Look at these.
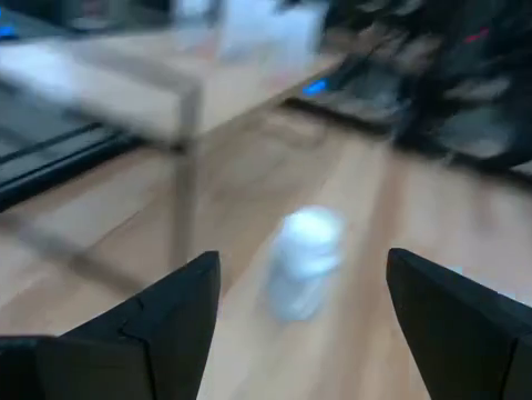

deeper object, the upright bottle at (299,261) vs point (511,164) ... point (511,164)
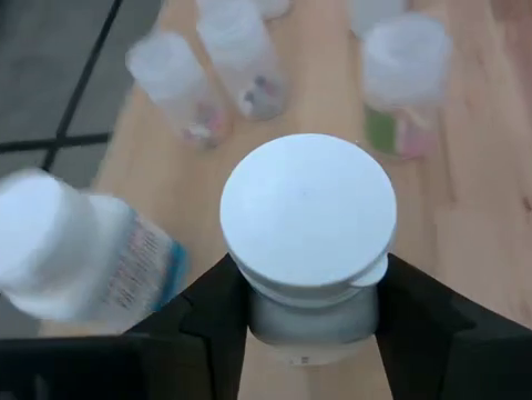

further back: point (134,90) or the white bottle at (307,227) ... point (134,90)
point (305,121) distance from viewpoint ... 0.207 m
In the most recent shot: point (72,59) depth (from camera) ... 2.246 m
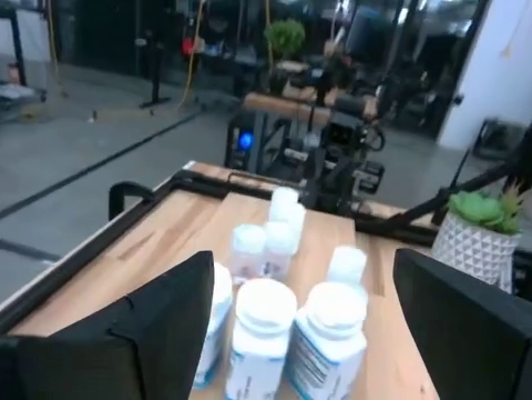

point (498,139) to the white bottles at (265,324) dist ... 4.702 m
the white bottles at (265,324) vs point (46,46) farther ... point (46,46)
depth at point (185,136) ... 3.802 m
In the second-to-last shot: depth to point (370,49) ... 0.145 m
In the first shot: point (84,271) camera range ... 0.302 m
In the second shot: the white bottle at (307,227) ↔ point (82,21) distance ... 2.952 m
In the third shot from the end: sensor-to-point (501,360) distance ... 0.059 m
